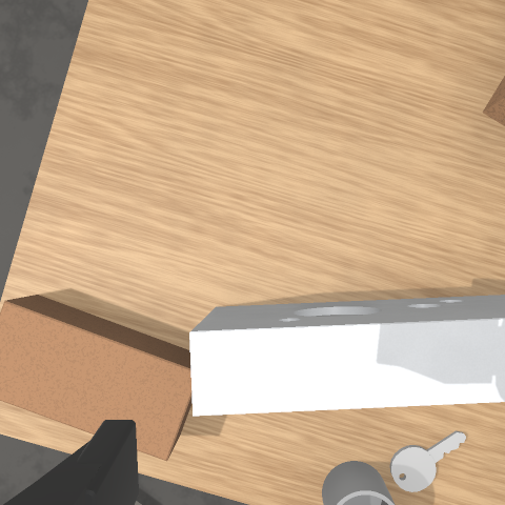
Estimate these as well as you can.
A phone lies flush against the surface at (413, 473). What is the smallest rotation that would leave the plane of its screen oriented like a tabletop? ~0 degrees.
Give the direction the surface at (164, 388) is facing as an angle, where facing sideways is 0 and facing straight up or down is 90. ~90 degrees.
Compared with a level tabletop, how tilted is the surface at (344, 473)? ~90 degrees.
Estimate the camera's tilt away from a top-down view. ~2 degrees.
